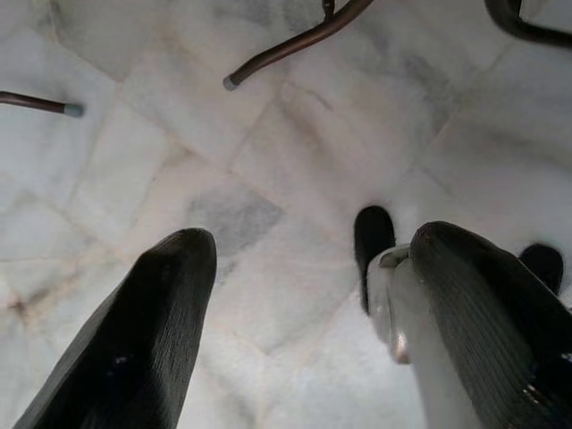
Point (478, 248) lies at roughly 78 mm from the camera.
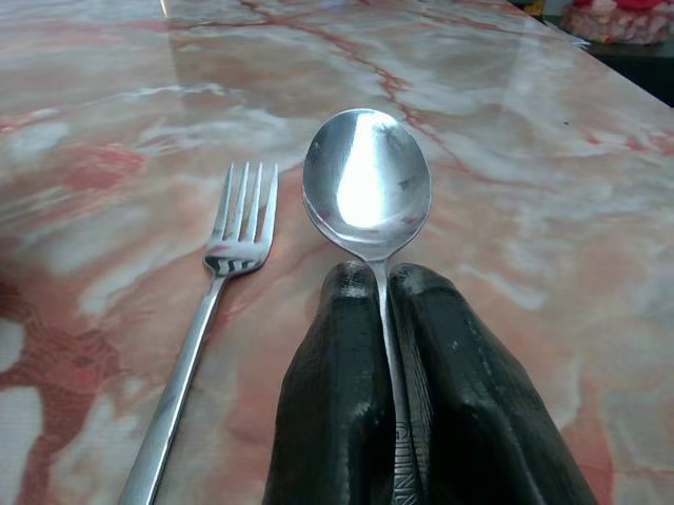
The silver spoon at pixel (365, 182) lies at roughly 131 mm from the camera.
